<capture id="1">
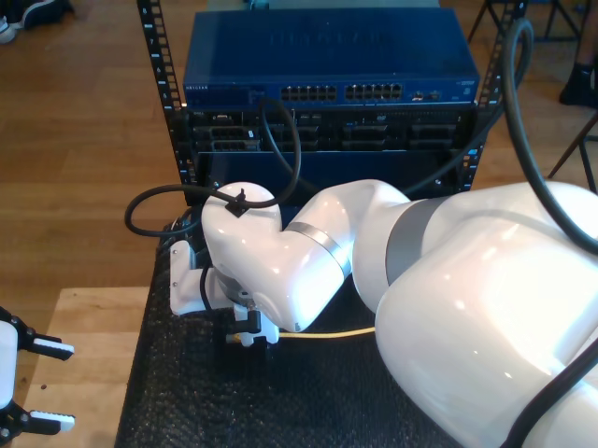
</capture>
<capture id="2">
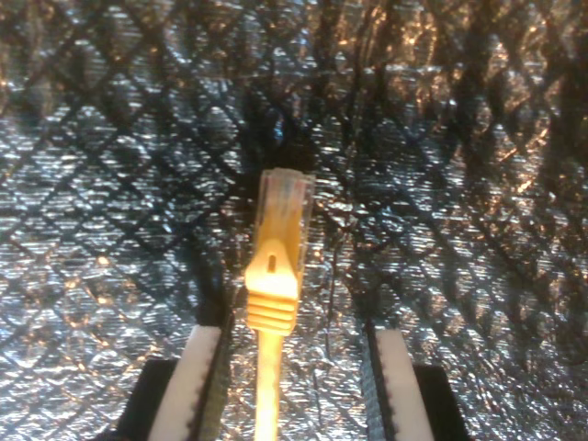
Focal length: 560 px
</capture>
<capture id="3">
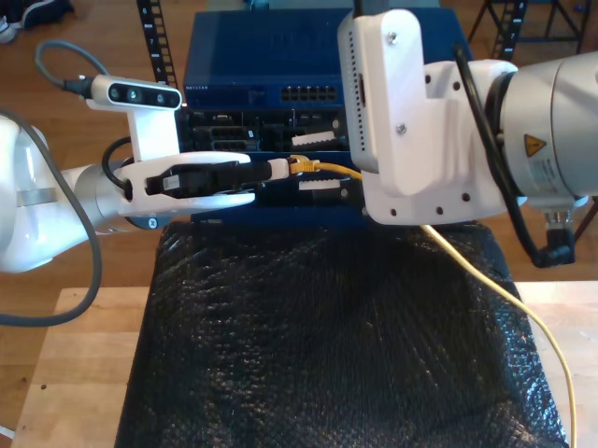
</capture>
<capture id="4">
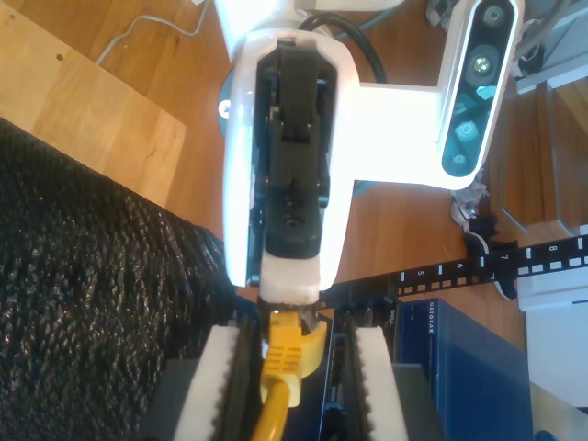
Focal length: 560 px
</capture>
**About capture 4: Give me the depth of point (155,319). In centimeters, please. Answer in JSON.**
{"estimate_cm": 56.3}

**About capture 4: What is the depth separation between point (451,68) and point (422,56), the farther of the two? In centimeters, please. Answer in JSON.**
{"estimate_cm": 299.5}

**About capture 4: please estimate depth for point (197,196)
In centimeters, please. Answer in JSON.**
{"estimate_cm": 182.2}

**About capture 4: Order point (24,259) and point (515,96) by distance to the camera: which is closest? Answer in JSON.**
{"estimate": "point (24,259)"}

